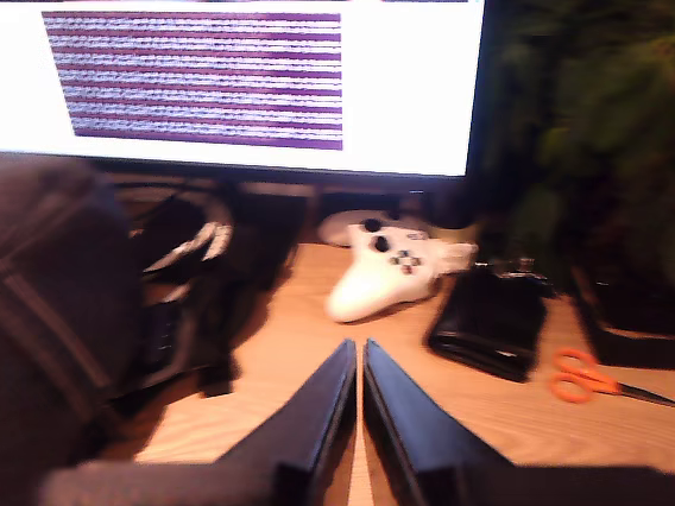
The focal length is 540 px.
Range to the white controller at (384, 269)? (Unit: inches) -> 19.7 inches
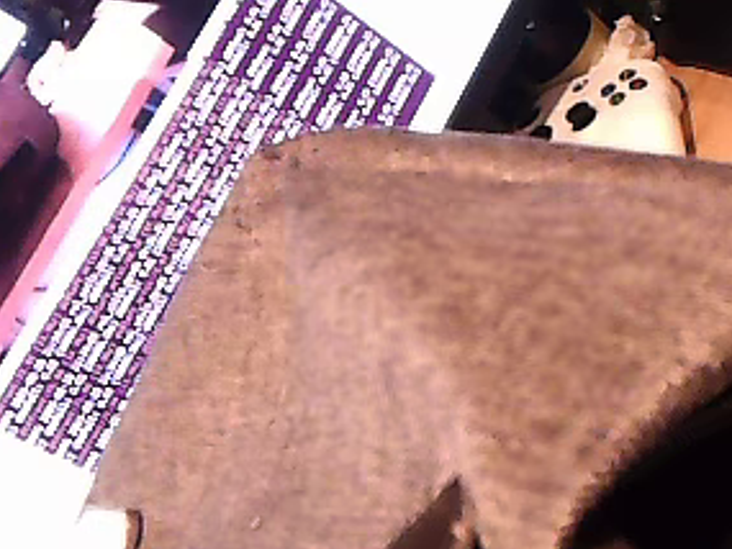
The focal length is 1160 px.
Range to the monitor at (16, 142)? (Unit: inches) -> 21.7 inches
